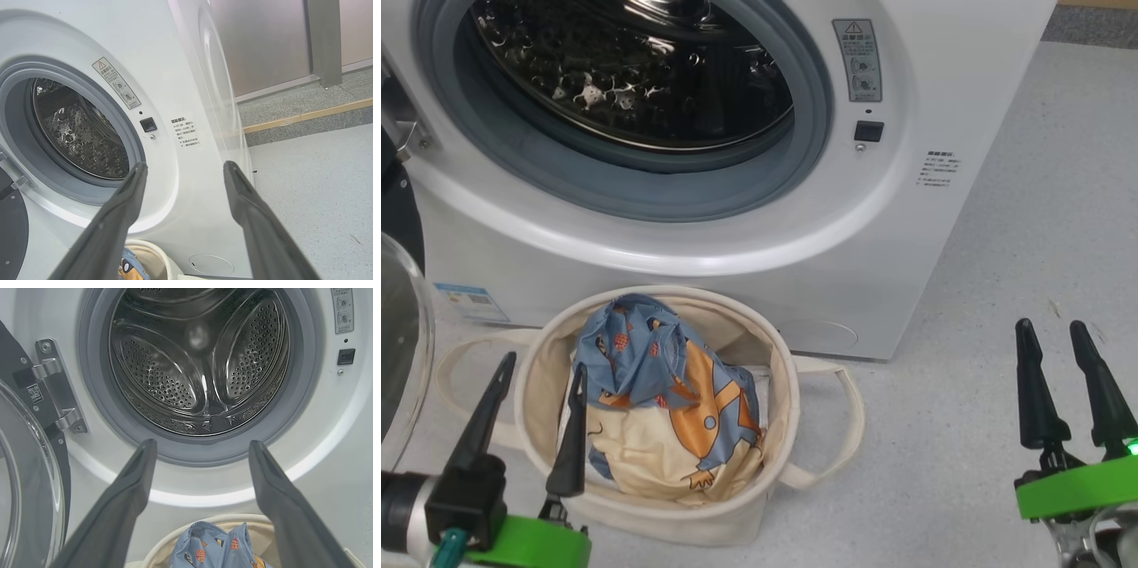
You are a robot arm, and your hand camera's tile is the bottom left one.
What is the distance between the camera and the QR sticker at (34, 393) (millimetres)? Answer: 294 mm
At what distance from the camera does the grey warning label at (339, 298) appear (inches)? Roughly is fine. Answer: 10 in
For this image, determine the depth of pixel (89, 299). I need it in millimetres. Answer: 281 mm
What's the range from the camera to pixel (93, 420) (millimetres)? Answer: 371 mm
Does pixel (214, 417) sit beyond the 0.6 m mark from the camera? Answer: nope
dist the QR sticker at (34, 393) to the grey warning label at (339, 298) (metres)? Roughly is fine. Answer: 0.39 m
